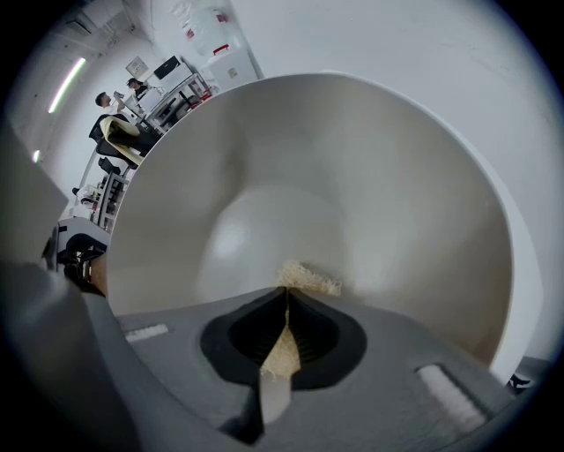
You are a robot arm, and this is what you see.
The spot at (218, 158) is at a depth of 14.1 centimeters.
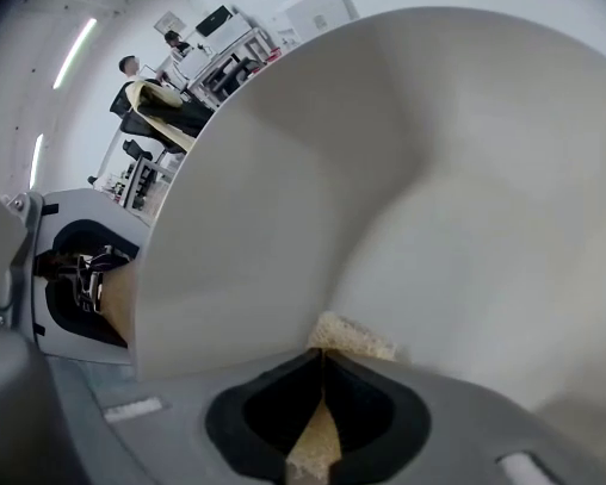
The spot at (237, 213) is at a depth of 10.7 centimeters.
